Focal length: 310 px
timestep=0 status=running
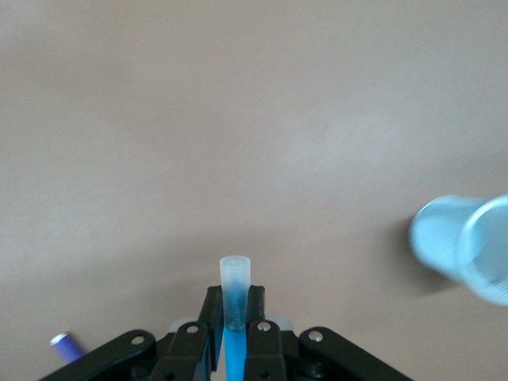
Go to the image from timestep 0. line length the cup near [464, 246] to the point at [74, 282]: 41.4cm.
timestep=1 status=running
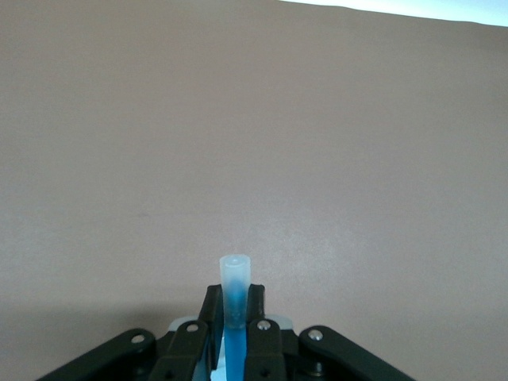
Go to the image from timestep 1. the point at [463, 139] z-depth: 38.2cm.
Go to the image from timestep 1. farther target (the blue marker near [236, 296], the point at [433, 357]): The point at [433, 357].
